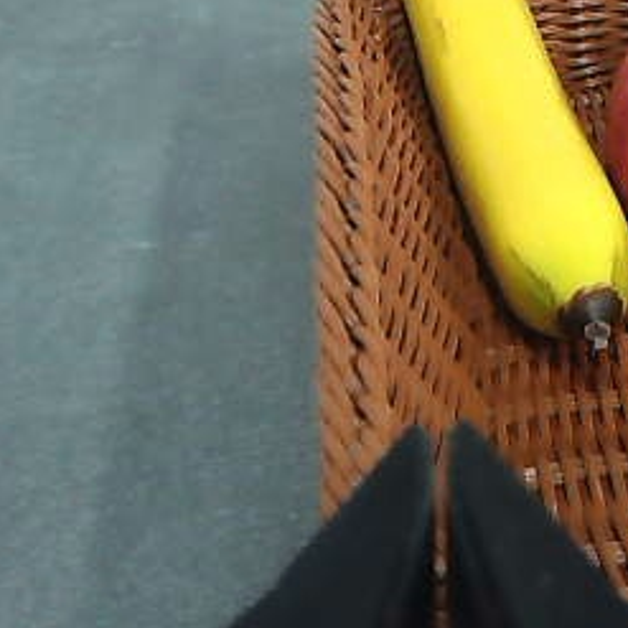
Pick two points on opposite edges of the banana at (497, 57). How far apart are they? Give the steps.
Real size ≈ 3.6 cm
Edges: (427, 88), (539, 40)
Size in the image = sqrt((539 - 427)^2 + (88 - 40)^2) = 122 px
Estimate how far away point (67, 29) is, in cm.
51.6
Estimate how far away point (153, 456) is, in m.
0.293
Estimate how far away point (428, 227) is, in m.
0.309
